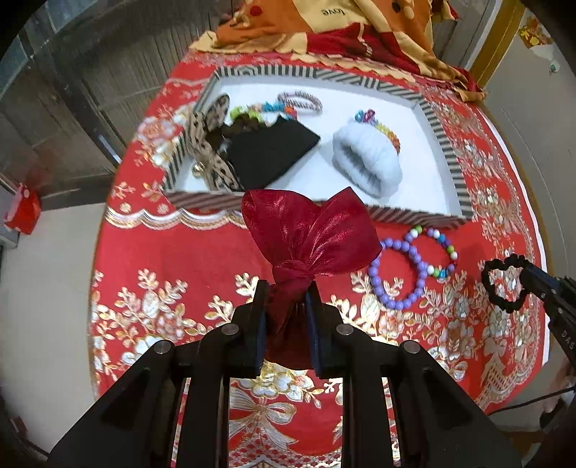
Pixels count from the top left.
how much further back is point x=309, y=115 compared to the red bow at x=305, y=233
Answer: ~15 cm
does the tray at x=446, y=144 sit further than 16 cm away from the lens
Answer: yes
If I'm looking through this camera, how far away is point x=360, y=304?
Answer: ~19 cm
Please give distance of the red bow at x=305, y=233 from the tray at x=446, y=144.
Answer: ~27 cm
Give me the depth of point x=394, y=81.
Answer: ~33 cm
